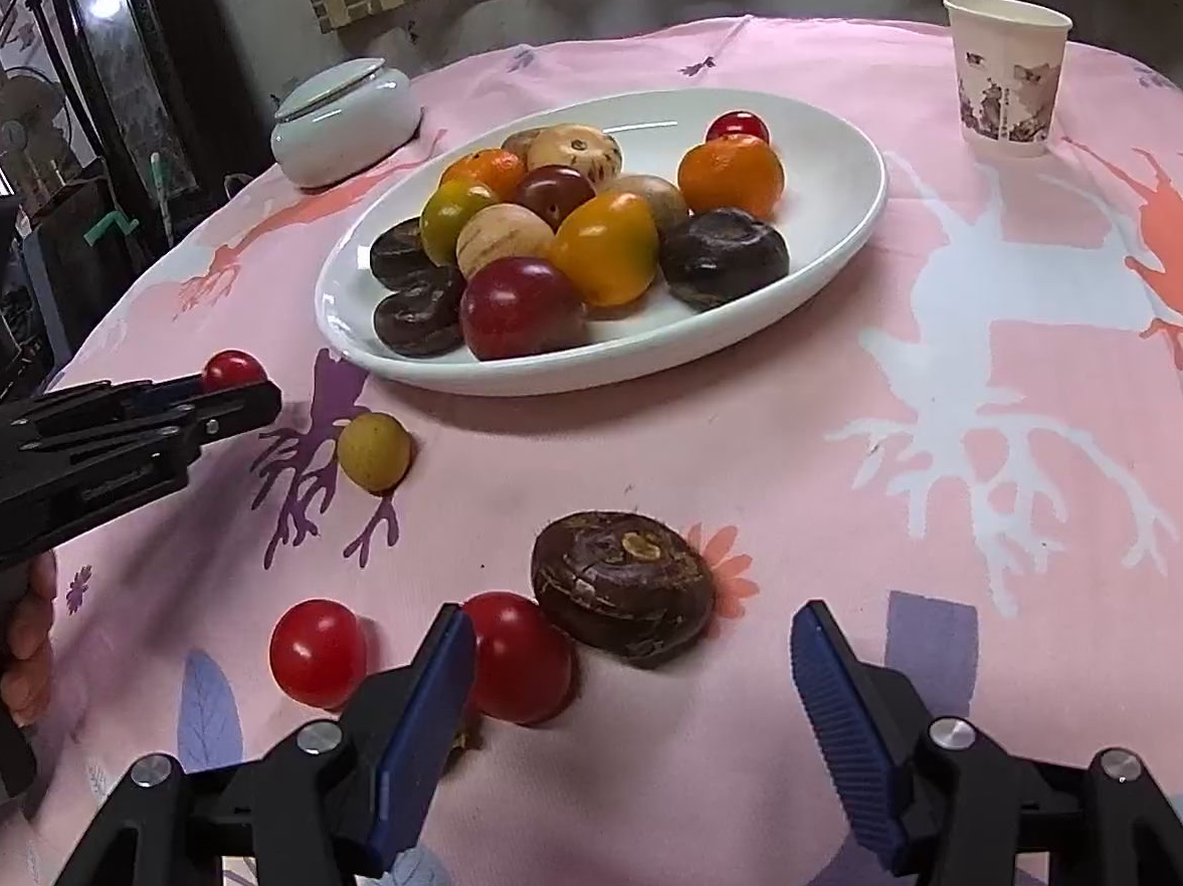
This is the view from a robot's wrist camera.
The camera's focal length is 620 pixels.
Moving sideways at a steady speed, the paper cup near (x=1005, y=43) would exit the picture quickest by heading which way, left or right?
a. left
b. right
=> b
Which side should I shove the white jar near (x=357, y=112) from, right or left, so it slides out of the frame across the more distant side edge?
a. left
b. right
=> a
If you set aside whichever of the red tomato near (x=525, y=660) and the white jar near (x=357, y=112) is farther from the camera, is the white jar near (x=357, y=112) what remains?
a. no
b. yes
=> a
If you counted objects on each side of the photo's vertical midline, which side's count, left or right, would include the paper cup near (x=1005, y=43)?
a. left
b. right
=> b
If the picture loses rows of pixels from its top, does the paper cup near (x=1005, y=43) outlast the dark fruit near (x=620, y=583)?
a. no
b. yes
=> a
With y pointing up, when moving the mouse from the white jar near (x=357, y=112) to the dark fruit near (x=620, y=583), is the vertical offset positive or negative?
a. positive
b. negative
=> b
